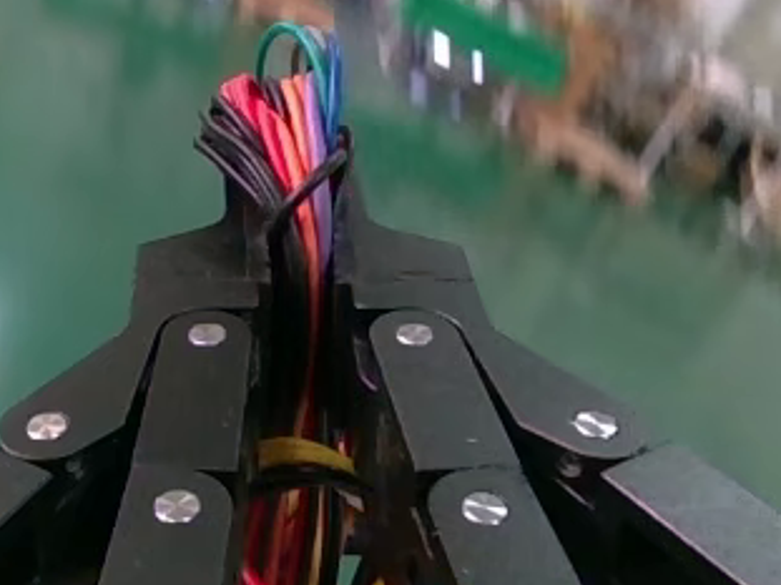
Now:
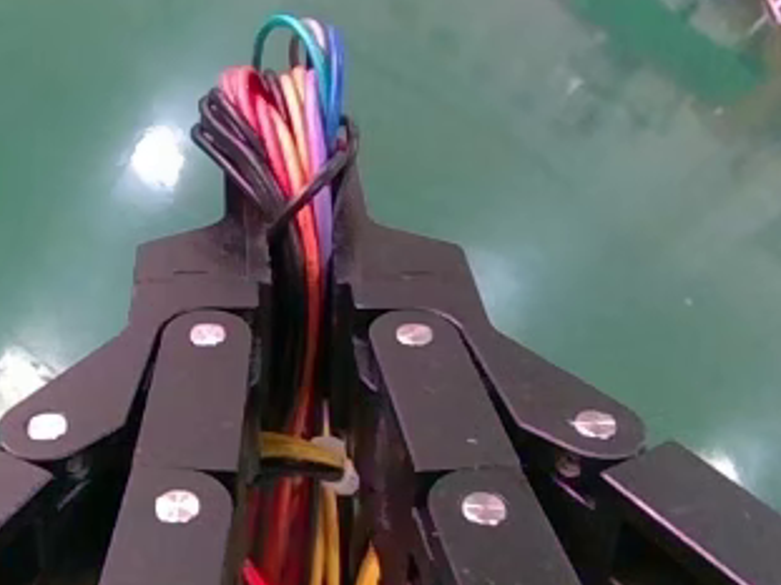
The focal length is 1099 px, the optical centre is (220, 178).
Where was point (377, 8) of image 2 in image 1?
[133, 175]
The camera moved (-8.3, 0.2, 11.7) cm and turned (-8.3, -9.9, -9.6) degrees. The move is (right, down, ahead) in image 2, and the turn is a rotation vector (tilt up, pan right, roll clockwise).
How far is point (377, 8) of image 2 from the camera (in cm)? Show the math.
Same point in image 1: (133, 175)
Lens distortion: small
Without the rotation = (133, 175) rotated by (8.3, 9.9, 9.6) degrees = (338, 16)
Disparity in x = 338 − 377 = -39 px
Pixels from centre = 338 − 220 = 118 px
Depth = (focal length × move right − pixels from centre × move ahead) / disparity = (1099 × (-8.3) − 118 × 11.7) / (-39) = (-9121.7 − 1380.6) / (-39) = -10502.3 / (-39) = 269.3 cm
